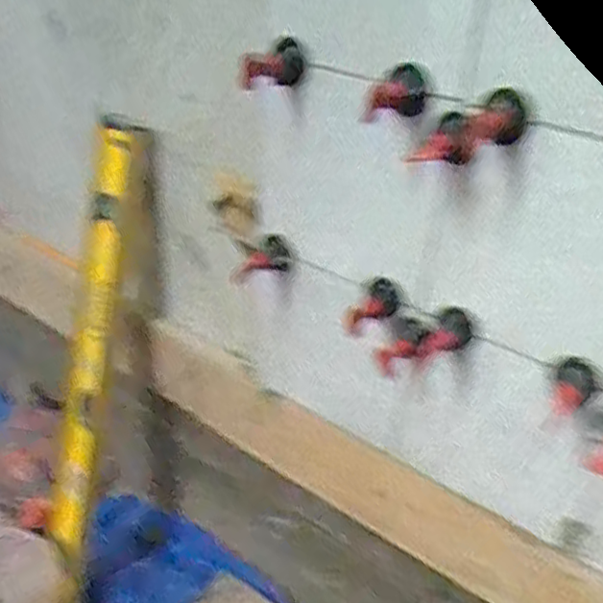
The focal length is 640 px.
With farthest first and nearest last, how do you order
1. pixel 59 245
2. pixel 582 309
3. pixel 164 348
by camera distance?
pixel 59 245
pixel 164 348
pixel 582 309

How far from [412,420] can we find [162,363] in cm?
33.1

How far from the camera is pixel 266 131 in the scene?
0.473 meters

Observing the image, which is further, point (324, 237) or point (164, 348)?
point (164, 348)

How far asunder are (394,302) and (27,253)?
2.175 feet

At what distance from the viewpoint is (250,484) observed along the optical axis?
0.797 metres

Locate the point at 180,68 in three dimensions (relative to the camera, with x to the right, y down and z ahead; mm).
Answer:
(-101, -193, 531)

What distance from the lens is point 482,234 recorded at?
0.410 meters

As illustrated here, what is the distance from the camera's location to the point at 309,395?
586 millimetres

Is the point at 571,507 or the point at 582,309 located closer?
the point at 582,309

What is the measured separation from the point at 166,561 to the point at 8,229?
496 mm

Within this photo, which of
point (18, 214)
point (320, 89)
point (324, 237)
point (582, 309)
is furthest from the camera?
point (18, 214)

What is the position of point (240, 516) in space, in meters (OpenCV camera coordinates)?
(-0.078, 0.274, 0.816)

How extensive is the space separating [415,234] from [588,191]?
118 millimetres

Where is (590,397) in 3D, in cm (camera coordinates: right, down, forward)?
(18.6, 6.1, 41.1)

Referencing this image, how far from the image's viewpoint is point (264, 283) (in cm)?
54.1

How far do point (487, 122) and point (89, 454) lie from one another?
1.873ft

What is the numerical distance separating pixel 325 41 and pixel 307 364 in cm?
26.9

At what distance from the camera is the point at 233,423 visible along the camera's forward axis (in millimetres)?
690

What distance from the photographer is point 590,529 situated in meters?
0.457

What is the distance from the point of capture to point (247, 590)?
816 millimetres

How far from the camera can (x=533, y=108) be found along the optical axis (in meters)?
0.353

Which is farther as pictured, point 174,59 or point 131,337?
point 131,337
